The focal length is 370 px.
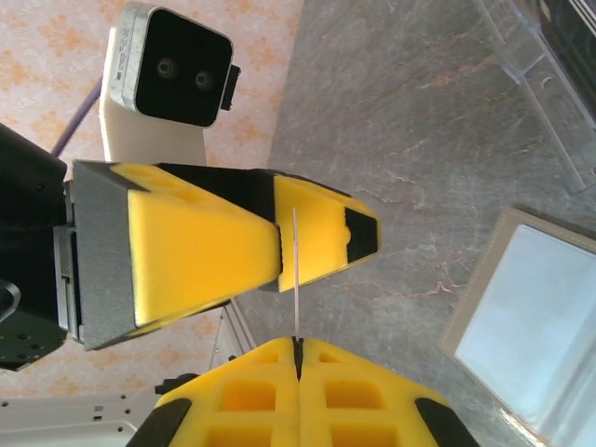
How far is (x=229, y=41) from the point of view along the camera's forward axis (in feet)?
0.539

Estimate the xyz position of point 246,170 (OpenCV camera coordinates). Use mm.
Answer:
(-28, -25, 185)

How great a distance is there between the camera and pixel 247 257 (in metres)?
0.093

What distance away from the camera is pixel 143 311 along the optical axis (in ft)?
0.293

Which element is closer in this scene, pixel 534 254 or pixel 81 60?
pixel 534 254

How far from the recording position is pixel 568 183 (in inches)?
7.63

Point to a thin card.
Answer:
(296, 279)

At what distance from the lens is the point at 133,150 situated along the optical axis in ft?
0.511

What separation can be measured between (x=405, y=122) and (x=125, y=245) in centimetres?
28.4

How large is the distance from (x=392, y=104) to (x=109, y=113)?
262mm

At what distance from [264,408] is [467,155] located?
0.238 meters

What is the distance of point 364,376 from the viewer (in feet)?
0.233

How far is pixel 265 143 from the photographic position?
67.8 cm

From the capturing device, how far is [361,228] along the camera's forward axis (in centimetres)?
14.9

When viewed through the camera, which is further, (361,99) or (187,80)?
(361,99)

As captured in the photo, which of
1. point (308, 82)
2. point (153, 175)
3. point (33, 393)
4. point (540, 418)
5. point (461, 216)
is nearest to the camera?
point (153, 175)

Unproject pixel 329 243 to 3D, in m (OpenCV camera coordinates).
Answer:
(0.012, 0.010, 0.154)

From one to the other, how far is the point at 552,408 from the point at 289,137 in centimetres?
47.3
